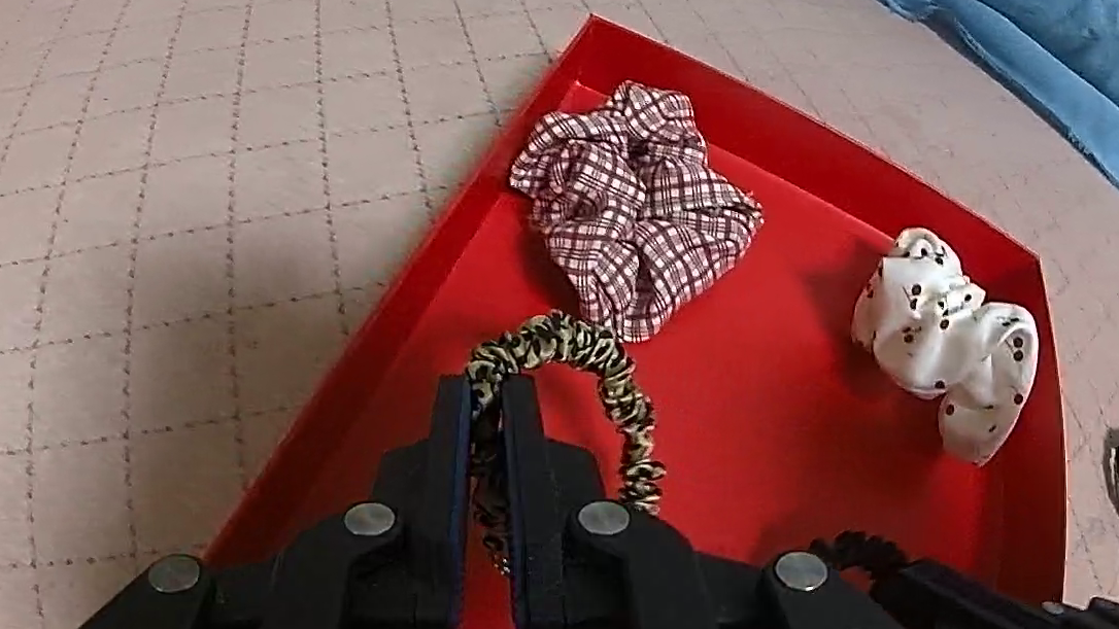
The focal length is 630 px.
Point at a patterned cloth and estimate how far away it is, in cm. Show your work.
Position in the image: (635, 215)
Opposite edges: (574, 114), (694, 295)
Apparent span = √((694 - 574)² + (295 - 114)²) = 217 px
Physical span ≈ 7.0 cm
Distance from the camera = focal length × physical span / apparent span = 630 × 7.0 / 217 = 20.3 cm
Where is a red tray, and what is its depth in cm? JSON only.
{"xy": [783, 439], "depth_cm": 17.7}
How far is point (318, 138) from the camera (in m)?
0.235
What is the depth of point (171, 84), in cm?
24.5
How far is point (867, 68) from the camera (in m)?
0.335
